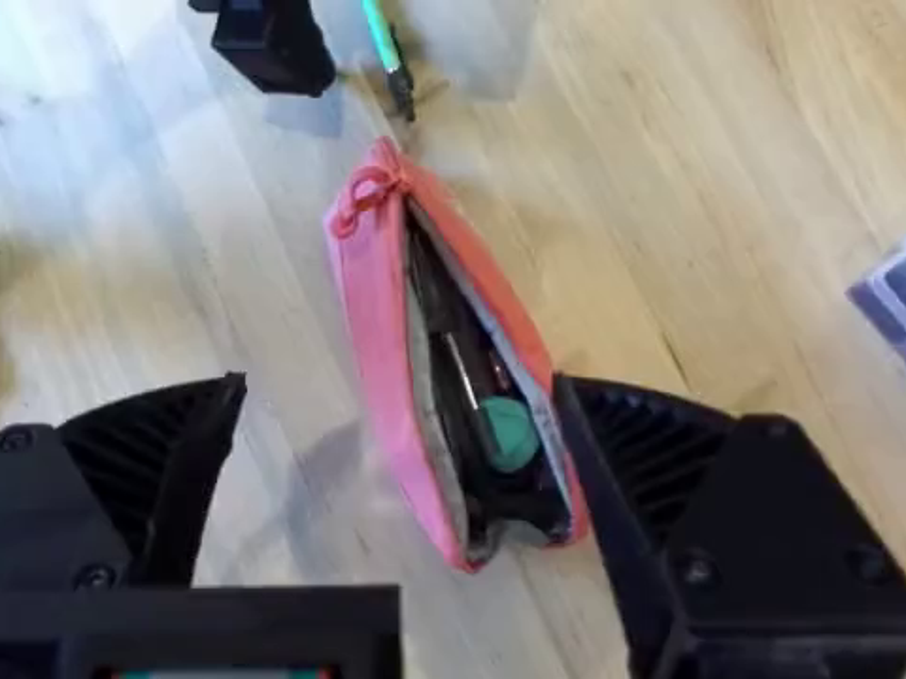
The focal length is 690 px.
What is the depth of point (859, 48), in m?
0.424
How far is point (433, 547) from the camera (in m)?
0.397
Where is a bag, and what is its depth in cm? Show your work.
Pixel: (452, 357)
Opposite edges: (389, 141), (501, 534)
Size in the image = sqrt((501 - 389)^2 + (534 - 141)^2) = 409 px
Real size: about 20.9 cm
Depth = focal length * real size / size in the image = 690 * 20.9 / 409 = 35.3 cm
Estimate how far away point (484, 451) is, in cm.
37.0
